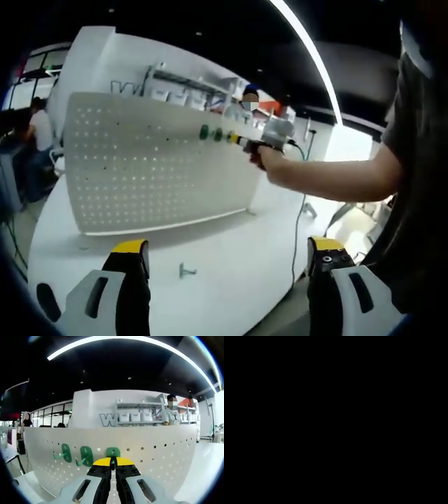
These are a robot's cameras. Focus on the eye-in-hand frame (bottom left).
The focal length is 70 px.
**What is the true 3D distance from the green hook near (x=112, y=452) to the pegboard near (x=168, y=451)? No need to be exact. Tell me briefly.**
About 0.1 m, straight-line.

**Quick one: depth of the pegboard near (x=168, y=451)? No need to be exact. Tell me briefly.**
I'd estimate 0.1 m.

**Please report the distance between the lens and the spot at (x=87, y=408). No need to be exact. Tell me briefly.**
I'd say 2.5 m.

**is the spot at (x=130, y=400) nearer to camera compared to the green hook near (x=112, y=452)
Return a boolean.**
False

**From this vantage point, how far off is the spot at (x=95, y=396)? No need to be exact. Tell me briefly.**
2.8 m, roughly.

